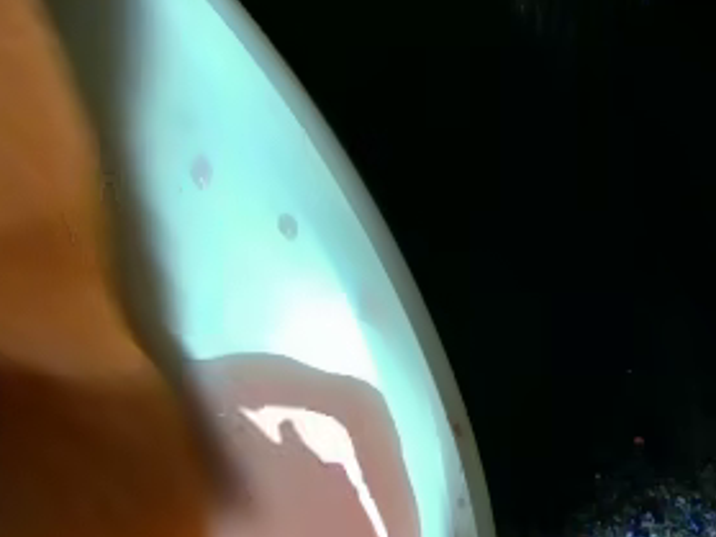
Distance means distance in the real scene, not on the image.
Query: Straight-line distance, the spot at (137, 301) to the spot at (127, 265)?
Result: 4 mm
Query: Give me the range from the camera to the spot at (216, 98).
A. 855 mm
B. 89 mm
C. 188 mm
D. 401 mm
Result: B
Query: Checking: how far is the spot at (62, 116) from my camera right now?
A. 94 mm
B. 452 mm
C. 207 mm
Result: A
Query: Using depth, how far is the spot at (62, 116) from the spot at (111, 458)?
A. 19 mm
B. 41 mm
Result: B
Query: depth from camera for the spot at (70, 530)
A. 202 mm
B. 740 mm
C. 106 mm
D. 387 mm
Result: C
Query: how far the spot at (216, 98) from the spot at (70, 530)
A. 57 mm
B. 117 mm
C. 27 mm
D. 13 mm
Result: A
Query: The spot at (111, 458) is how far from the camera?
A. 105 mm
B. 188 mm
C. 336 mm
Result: A
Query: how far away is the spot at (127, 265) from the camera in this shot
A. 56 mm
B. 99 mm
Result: B
